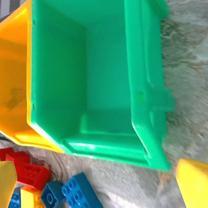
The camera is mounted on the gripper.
Q: Suppose you drive the end effector forward by 10 inches. Would you still come up short of the green bin at (98,87)?
A: No.
Q: Is the yellow bin at (3,87) right of the gripper or left of it?
A: Left.
Q: how far do my fingers have to go to hit the legos at (76,193), each way
Roughly is fine. Spell it out.
A: Left: one inch / down: five inches / forward: three inches.
Q: How far in front of the tool tip does the yellow bin at (3,87) sit along the approach axis, ignoring sideways offset? Roughly is fine. Spell it out.
A: Seven inches.
